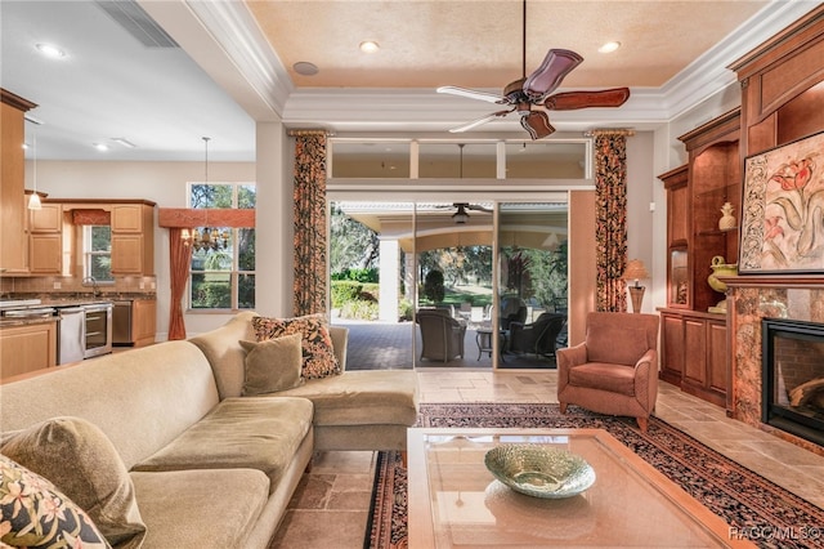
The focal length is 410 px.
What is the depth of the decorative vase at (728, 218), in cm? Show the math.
Edge pixels: (726, 201), (726, 231)
Actual span ≈ 29.9 cm
Apparent span = 231 - 201 = 30 px
Depth = focal length × actual span / apparent span = 410 × 29.9 / 30 = 408.6 cm
